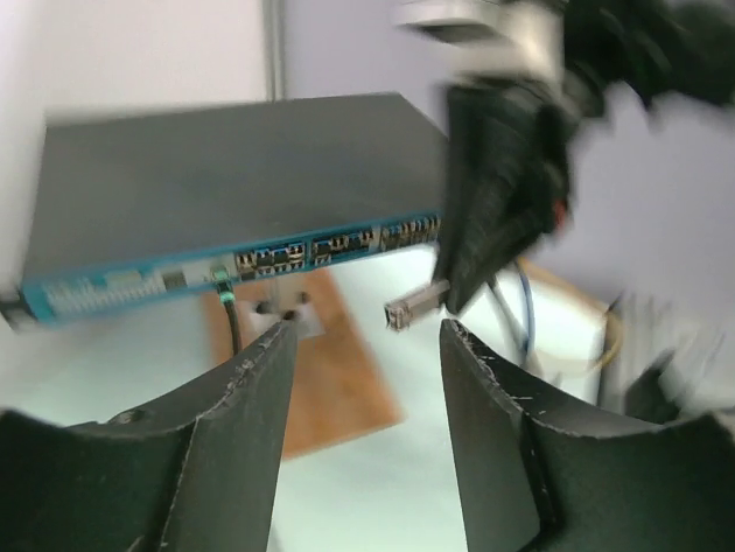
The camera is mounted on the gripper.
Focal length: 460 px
Quick one: depth of the plug at (413, 306)?
Answer: About 24.8 cm.
Estimate the camera's range to the switch at (229, 170).
Answer: It's about 46.1 cm away.
Nearer to camera: the surface at (686, 302), or the surface at (487, 208)?
Answer: The nearer one is the surface at (487, 208).
What depth does the camera see the surface at (677, 124) at?
Answer: The camera is 63.4 cm from the surface at (677, 124).
